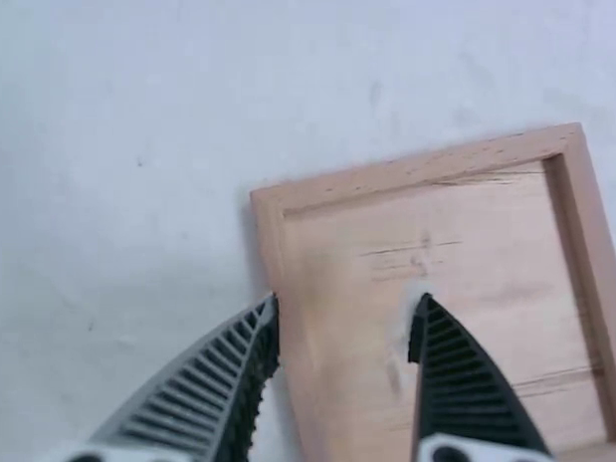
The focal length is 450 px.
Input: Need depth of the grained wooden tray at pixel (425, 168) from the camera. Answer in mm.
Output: 169
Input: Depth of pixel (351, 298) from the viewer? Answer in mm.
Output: 168
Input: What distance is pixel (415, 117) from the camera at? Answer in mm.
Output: 174
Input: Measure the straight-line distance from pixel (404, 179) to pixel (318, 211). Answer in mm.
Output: 34
